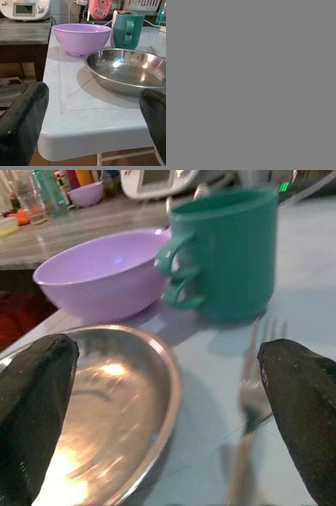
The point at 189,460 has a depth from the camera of one hundred forty-nine millimetres.
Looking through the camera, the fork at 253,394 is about one hundred seventy-three millimetres away.
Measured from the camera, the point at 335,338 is one hundred ninety-eight millimetres away.
